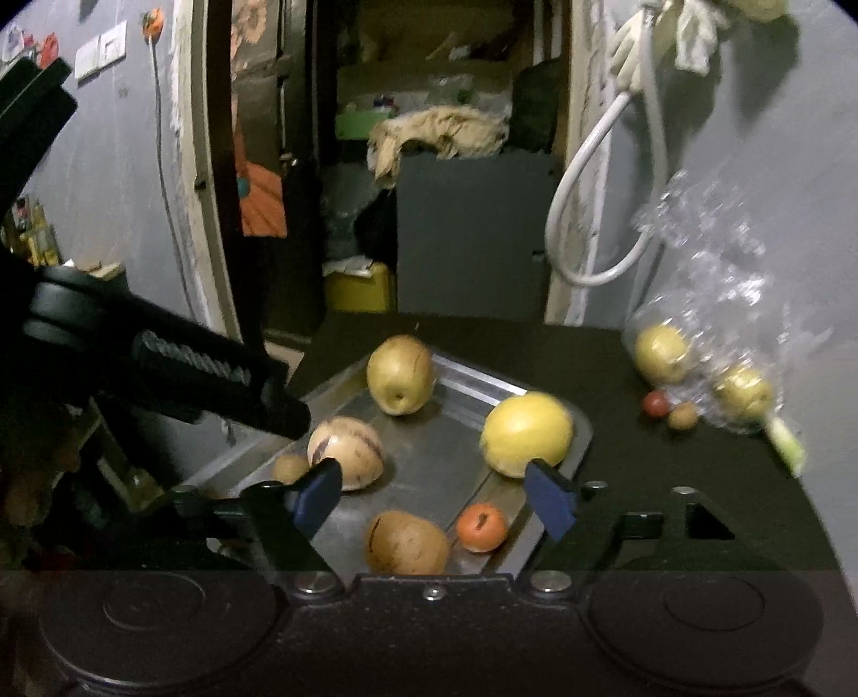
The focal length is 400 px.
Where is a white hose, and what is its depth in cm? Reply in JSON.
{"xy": [555, 220], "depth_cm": 49.9}
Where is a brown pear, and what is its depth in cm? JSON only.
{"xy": [404, 543], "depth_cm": 18.0}
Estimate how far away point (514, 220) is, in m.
1.008
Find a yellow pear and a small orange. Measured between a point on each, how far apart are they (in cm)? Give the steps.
Yellow pear: at (400, 374), depth ~ 29.5 cm
Small orange: at (481, 527), depth ~ 21.2 cm
Offset in the image plane ~ 9.9 cm
Depth offset = 29.5 - 21.2 = 8.3 cm
Total distance = sqrt(offset in the image plane**2 + depth offset**2) = sqrt(9.9**2 + 8.3**2) = 12.9 cm
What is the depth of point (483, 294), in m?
1.133
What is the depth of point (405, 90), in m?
1.526
